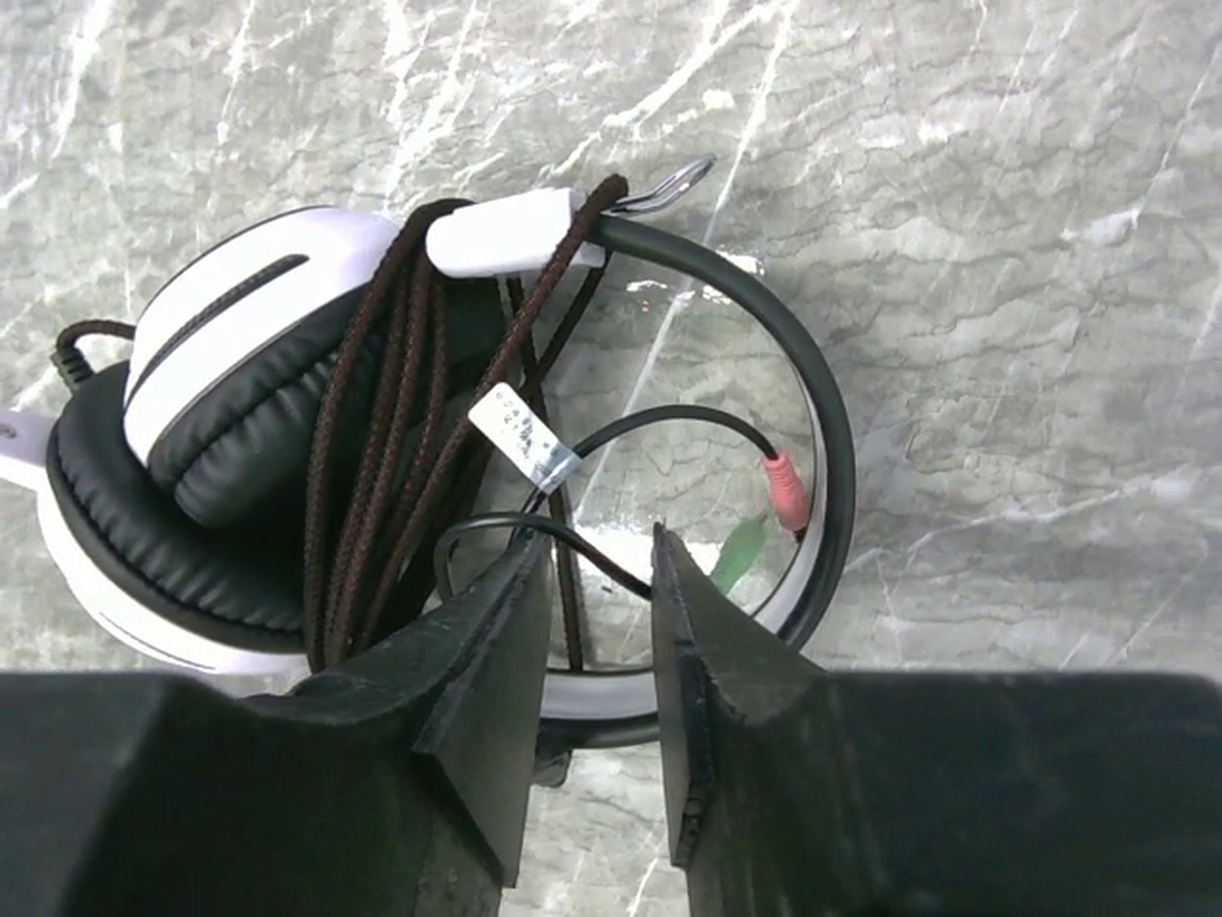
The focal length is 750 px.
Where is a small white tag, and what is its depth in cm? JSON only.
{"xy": [499, 415], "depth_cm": 17.4}
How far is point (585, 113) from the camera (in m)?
0.223
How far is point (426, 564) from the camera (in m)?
0.205
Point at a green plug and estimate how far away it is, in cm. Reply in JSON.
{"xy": [739, 553], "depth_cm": 22.6}
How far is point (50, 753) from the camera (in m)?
0.032
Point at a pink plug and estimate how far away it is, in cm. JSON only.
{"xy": [787, 491], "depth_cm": 20.9}
